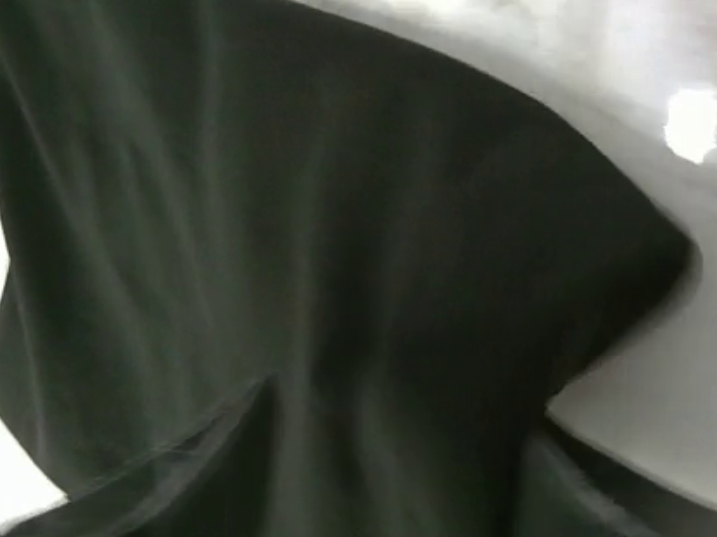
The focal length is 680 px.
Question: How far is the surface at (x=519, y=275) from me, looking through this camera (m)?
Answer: 0.12

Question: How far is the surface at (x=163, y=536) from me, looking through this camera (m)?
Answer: 0.07

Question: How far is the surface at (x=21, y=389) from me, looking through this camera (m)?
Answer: 0.28

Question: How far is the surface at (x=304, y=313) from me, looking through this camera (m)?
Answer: 0.15

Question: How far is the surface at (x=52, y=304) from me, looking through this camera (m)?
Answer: 0.25

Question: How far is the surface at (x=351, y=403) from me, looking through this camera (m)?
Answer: 0.15

